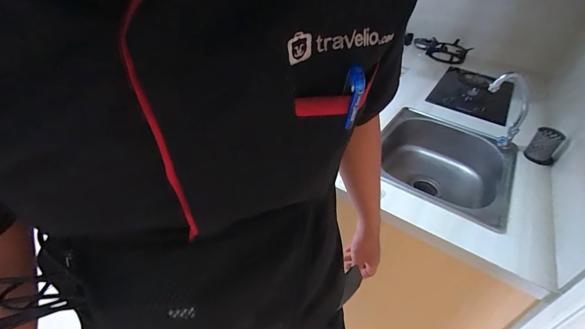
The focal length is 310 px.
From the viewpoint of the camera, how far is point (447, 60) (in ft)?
5.456

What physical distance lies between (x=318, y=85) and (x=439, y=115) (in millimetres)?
1076

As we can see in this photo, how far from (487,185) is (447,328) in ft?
1.506

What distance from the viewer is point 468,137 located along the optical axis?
3.605ft

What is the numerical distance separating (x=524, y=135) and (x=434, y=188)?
376 millimetres

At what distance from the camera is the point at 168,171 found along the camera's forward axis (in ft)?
0.669

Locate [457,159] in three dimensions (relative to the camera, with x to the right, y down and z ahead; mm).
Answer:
(589, -19, 1110)

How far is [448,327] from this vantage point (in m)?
0.885

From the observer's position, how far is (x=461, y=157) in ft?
3.629

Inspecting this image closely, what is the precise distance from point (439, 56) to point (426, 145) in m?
0.763

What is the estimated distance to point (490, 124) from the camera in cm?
103.8

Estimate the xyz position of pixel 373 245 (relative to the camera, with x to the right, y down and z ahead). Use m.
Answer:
(0.162, 0.162, 0.623)

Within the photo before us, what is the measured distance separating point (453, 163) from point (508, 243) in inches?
17.55

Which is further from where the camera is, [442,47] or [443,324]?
[442,47]

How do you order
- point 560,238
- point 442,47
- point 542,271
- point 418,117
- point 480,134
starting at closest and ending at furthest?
1. point 542,271
2. point 560,238
3. point 480,134
4. point 418,117
5. point 442,47

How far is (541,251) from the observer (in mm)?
694

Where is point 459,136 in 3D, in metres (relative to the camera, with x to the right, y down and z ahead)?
(0.597, -0.101, 1.108)

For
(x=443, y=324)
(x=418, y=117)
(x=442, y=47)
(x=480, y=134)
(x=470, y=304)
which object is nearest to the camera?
(x=470, y=304)

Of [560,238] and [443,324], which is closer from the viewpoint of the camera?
[560,238]

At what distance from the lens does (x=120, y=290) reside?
254 mm

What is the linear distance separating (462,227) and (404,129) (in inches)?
21.23

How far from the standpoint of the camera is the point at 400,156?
1212mm
